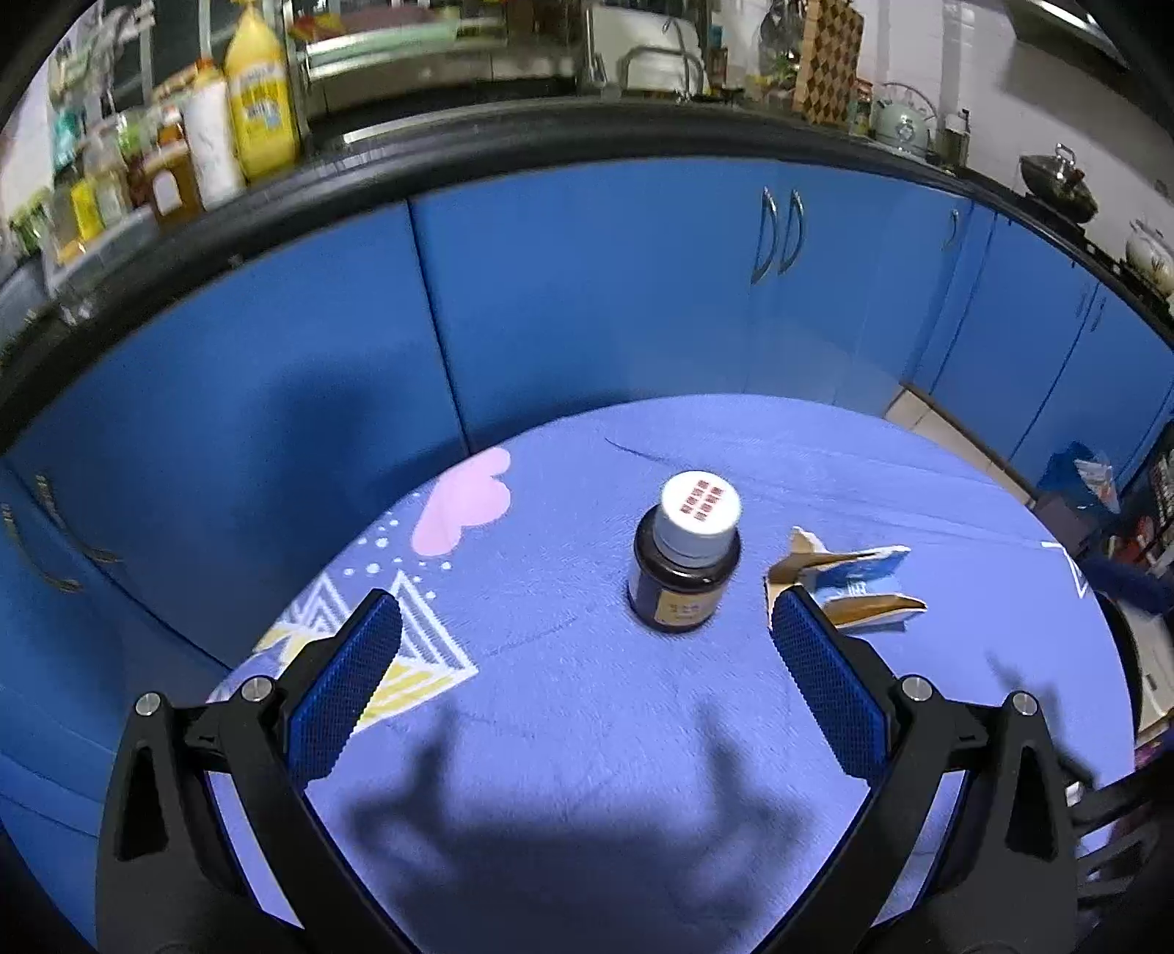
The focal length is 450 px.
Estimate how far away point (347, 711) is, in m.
0.074
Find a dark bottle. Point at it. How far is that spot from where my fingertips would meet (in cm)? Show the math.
Where the fingertips would meet: pixel (583, 590), depth ≈ 13.1 cm
Dark bottle: pixel (687, 548), depth ≈ 15.8 cm
Forward = object depth - fingertip depth = 15.8 - 13.1 = 2.7 cm
Right of the fingertips ≈ 3.7 cm
Down from the fingertips ≈ -0.7 cm
Distance = √(forward² + right² + down²) = √(2.7² + 3.7² + (-0.7)²) = 4.6 cm
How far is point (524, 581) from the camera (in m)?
0.213
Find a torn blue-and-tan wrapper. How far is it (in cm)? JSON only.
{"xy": [853, 588], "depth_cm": 20.0}
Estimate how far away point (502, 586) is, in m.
0.211
